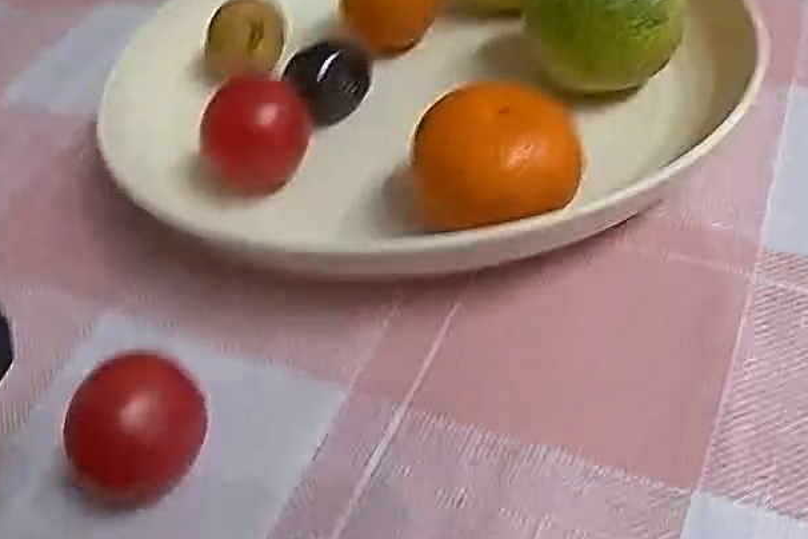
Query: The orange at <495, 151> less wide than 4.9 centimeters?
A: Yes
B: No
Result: A
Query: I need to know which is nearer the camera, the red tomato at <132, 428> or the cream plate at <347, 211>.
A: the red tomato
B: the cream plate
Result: A
